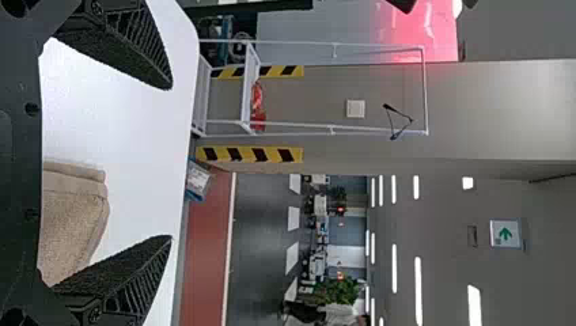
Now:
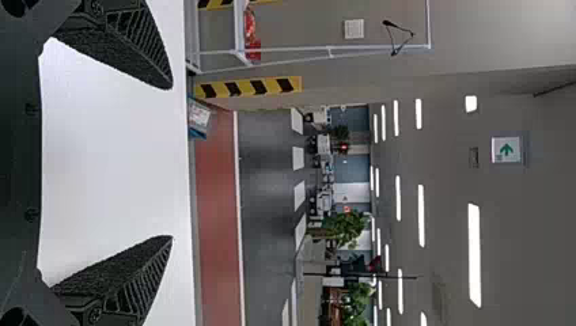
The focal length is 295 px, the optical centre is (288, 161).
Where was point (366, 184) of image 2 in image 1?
[361, 248]
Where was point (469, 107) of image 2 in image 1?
[466, 185]
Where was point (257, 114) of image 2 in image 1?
[256, 175]
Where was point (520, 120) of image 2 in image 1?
[518, 204]
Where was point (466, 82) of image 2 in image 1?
[463, 166]
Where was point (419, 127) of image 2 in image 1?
[416, 197]
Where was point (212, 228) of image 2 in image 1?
[196, 295]
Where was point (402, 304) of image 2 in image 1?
out of view
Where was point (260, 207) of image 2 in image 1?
[249, 271]
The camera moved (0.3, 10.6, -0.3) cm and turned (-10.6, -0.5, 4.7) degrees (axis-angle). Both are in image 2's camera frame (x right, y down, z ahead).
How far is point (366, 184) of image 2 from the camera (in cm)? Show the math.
Match in image 1: (361, 248)
Lens distortion: small
Without the rotation = (361, 248) rotated by (10.6, 0.5, -4.7) degrees = (366, 185)
Parallax in y = 185 - 184 = 1 px, too small to triangulate
Estimated depth ~ 1059.8 cm
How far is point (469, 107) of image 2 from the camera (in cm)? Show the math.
Match in image 1: (466, 185)
Lens distortion: small
Without the rotation = (466, 185) rotated by (10.6, 0.5, -4.7) degrees = (470, 115)
Parallax in y = 115 - 107 = 8 px, too small to triangulate
Estimated depth ~ 363.3 cm
